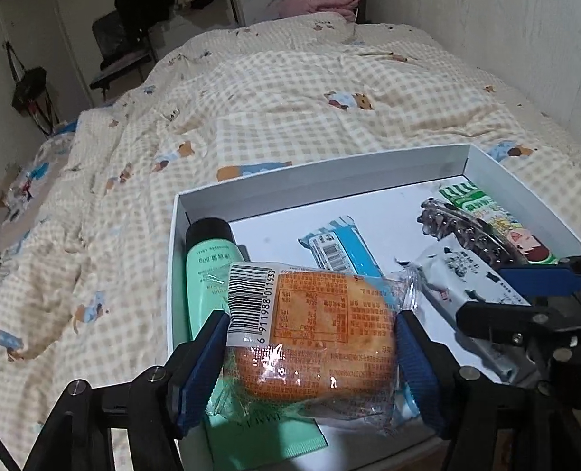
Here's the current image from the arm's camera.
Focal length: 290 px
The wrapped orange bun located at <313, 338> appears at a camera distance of 100 millimetres.
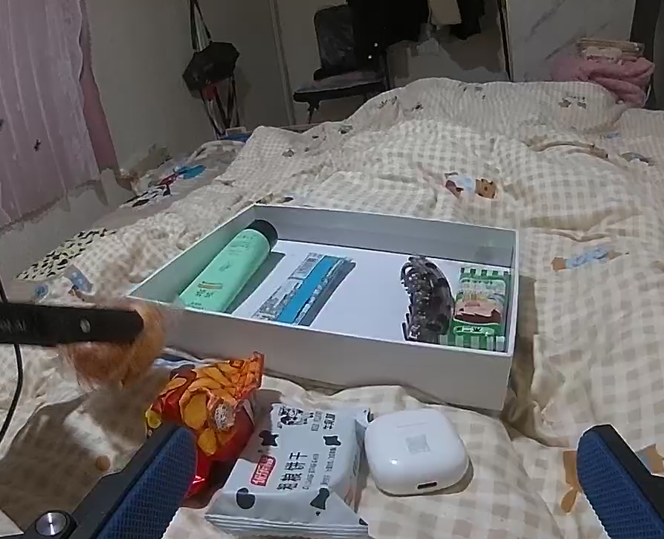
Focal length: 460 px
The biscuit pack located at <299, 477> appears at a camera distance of 159 millimetres.
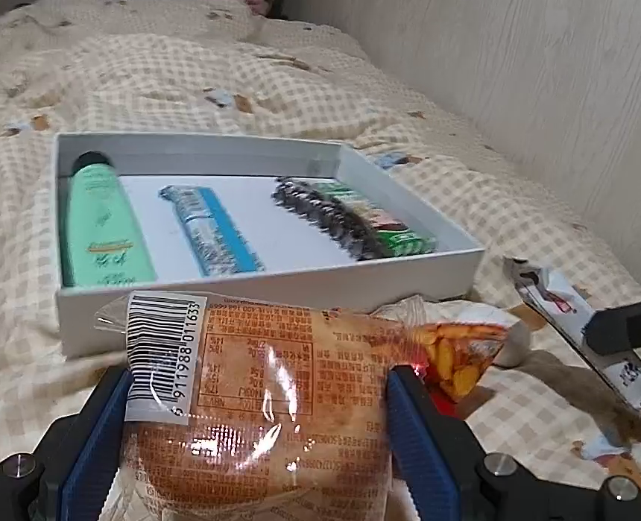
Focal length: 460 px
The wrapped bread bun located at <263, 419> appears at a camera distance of 98 millimetres.
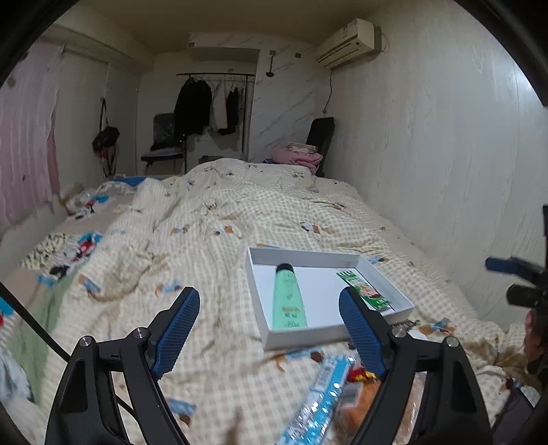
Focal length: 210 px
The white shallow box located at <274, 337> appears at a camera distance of 220 millimetres.
